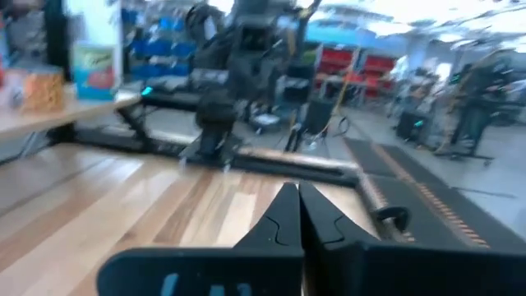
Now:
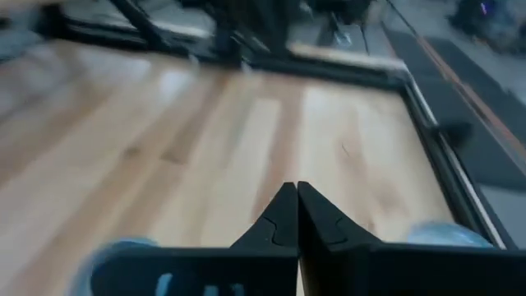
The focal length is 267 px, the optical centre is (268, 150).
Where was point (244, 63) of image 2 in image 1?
[225, 164]
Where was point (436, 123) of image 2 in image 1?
[383, 210]
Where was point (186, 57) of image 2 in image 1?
[176, 158]
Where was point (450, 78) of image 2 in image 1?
[404, 178]
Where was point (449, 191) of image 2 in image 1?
hidden
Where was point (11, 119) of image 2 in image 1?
[15, 210]
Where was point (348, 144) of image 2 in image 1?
hidden
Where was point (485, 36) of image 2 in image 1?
[423, 143]
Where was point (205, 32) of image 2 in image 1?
[191, 139]
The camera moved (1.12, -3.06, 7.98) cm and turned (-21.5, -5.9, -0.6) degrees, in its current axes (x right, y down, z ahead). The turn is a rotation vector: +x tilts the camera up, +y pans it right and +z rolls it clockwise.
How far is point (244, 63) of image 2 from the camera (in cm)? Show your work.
Same point in image 1: (225, 164)
Lens distortion: small
Without the rotation = (225, 164) rotated by (21.5, 5.9, 0.6) degrees = (252, 61)
Parallax in x = 252 − 244 = 8 px, too small to triangulate
Depth ≈ 52.7 cm
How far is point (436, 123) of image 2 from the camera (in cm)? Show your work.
Same point in image 1: (383, 210)
Lens distortion: small
Without the rotation = (383, 210) rotated by (21.5, 5.9, 0.6) degrees = (415, 110)
Parallax in x = 415 − 436 = -21 px
Pixels from centre = 415 − 268 = 147 px
Depth = (focal length × move right − pixels from centre × move ahead) / parallax = (267 × 1.12 − 147 × 7.98) / (-21) = (299.04 − 1173.06) / (-21) = -874.02 / (-21) = 41.6 cm
